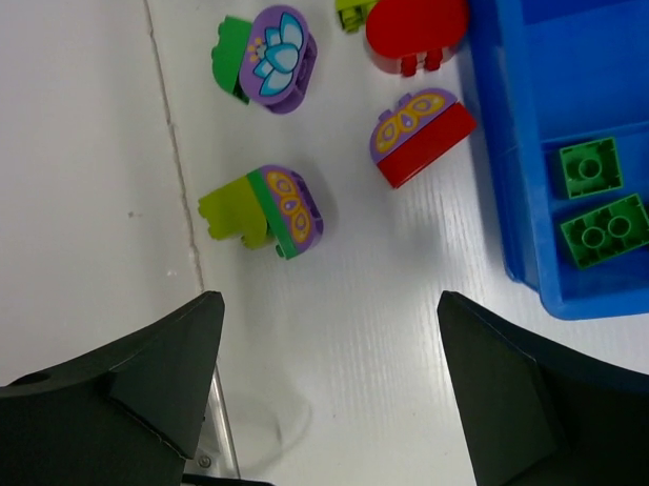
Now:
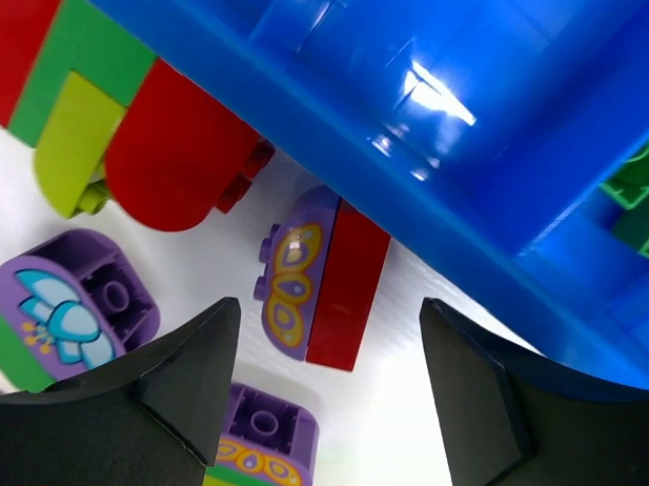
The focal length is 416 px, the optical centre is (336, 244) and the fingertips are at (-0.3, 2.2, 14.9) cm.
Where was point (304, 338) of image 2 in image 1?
[388, 151]
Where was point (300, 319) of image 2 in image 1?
[395, 139]
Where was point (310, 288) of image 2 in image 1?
[414, 127]
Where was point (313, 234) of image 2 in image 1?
[439, 103]
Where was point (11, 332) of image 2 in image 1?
[246, 38]
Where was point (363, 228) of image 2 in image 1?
[460, 119]
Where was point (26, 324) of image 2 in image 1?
[259, 39]
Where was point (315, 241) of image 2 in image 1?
[436, 106]
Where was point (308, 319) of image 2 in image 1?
[399, 142]
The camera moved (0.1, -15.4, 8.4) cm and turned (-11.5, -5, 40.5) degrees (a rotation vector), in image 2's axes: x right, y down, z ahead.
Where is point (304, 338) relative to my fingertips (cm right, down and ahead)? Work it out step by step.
Match in image 1: (388, 151)
Lens distortion: small
Corrected for the turn = (388, 151) rotated by (11.5, 5, -40.5) degrees = (318, 38)
Shift in y = 38 - 338 = -300 px
Pixels from centre = 38 - 244 = -206 px
Depth = (focal length * move down - pixels from centre * move ahead) / shift = (416 * (-15.4) - (-206) * 8.4) / (-300) = (-6406.4 - (-1730.4)) / (-300) = -4676 / (-300) = 15.6 cm
Right of the camera = (x - centre x) * depth / focal length = (304 - 336) * 15.6 / 416 = -1.2 cm
Down from the camera = (y - centre y) * depth / focal length = (338 - 244) * 15.6 / 416 = 3.5 cm
Offset = (right, down, depth) - fingertips = (-1.2, 3.5, 15.6) - (-0.3, 2.2, 14.9) = (-0.9, 1.3, 0.7) cm
Between the fingers? maybe
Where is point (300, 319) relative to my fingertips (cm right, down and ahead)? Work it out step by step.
Match in image 1: (395, 139)
Lens distortion: small
Corrected for the turn = (395, 139) rotated by (11.5, 5, -40.5) degrees = (315, 22)
Shift in y = 22 - 319 = -297 px
Pixels from centre = 22 - 244 = -222 px
Depth = (focal length * move down - pixels from centre * move ahead) / shift = (416 * (-15.4) - (-222) * 8.4) / (-297) = (-6406.4 - (-1864.8)) / (-297) = -4541.6 / (-297) = 15.3 cm
Right of the camera = (x - centre x) * depth / focal length = (300 - 336) * 15.3 / 416 = -1.3 cm
Down from the camera = (y - centre y) * depth / focal length = (319 - 244) * 15.3 / 416 = 2.8 cm
Offset = (right, down, depth) - fingertips = (-1.3, 2.8, 15.3) - (-0.3, 2.2, 14.9) = (-1.0, 0.6, 0.4) cm
Between the fingers? yes
